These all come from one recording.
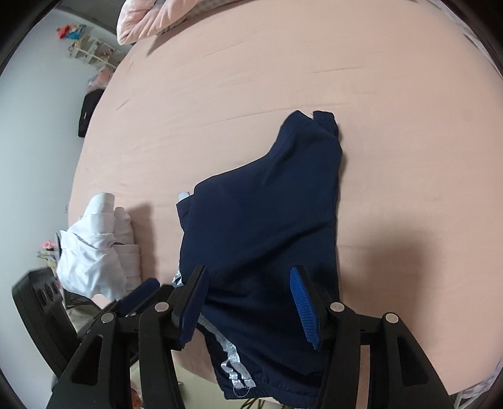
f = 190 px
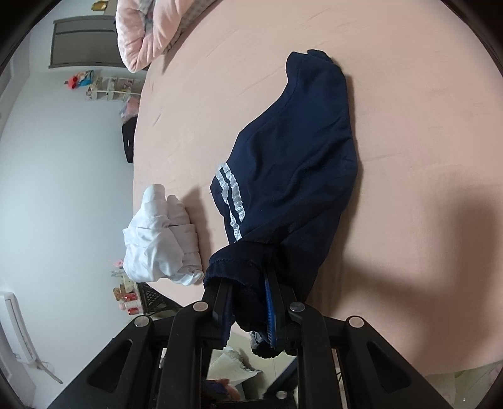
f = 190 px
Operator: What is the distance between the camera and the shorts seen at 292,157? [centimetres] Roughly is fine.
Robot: 18 cm
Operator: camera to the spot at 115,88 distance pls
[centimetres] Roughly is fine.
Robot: 156 cm
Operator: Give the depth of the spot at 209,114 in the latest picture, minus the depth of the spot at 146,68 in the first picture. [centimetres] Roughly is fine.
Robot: -10 cm
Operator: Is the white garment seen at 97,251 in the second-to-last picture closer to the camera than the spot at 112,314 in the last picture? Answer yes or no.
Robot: yes
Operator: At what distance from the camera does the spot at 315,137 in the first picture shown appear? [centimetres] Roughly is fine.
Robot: 17 cm
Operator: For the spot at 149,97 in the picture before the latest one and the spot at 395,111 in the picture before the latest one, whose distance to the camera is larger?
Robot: the spot at 149,97 in the picture before the latest one
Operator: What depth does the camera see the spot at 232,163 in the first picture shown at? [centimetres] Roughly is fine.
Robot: 23 cm
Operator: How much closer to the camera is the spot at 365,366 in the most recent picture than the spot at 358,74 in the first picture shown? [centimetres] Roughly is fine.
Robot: 12 cm
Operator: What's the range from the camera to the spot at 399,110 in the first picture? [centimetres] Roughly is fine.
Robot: 15 cm
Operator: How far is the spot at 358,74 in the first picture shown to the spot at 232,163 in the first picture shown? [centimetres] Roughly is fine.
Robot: 19 cm
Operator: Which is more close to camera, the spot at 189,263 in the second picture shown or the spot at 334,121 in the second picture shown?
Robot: the spot at 334,121 in the second picture shown
